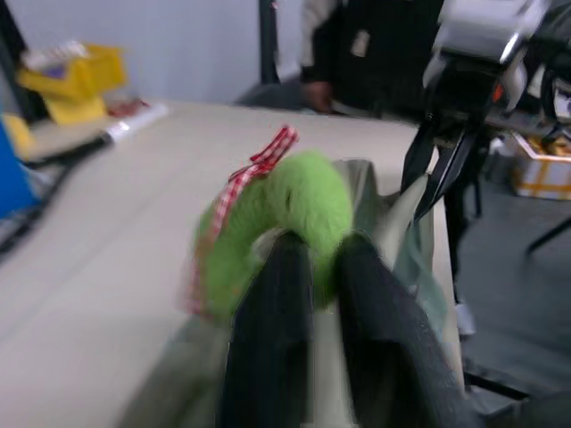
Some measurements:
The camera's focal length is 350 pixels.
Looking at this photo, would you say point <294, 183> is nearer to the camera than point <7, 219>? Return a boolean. True
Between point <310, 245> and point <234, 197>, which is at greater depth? point <234, 197>
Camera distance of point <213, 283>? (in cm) 13.0
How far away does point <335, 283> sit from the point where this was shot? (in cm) 8.0
